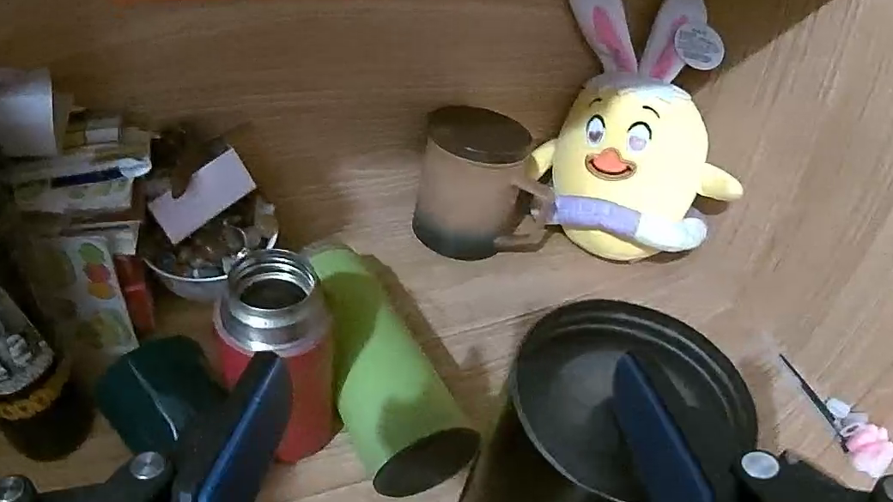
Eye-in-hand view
To be at the yellow plush chick, must the wine bottle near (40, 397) go farther from the camera or closer to it? farther
In camera depth, does carrying the green cup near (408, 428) to the brown mug take it farther from the lens or closer to the lens? farther
To end up at the green cup, should the yellow plush chick be nudged left or right? left
Which side is the brown mug on compared to the wine bottle in the image, right or left? right
To place the yellow plush chick at the wine bottle, would a person move it down or up in the picture? down
